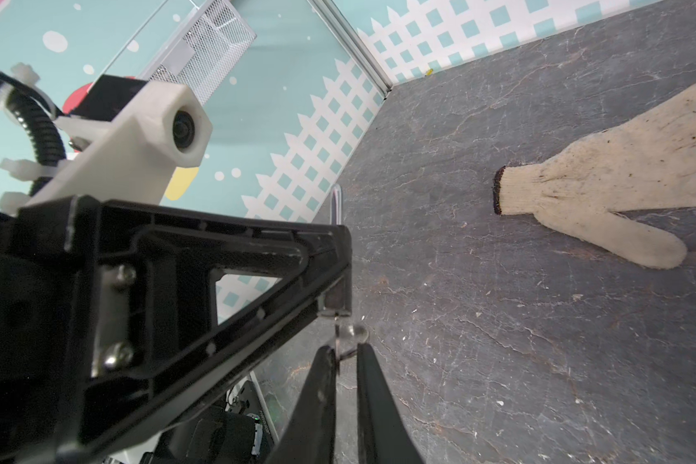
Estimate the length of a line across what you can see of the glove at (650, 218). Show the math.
Actual span ≈ 14.4 cm
Endpoints: (611, 128), (672, 267)
Span in the image = sqrt((672 - 611)^2 + (267 - 128)^2) = 152 px
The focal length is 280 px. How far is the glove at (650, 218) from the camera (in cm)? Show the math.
Depth = focal length * actual span / span in the image = 280 * 14.4 / 152 = 26.5 cm
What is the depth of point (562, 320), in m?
0.247
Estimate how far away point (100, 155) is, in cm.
11.4
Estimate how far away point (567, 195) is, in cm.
29.1
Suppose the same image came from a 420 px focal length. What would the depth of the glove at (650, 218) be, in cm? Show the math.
Depth = focal length * actual span / span in the image = 420 * 14.4 / 152 = 39.8 cm
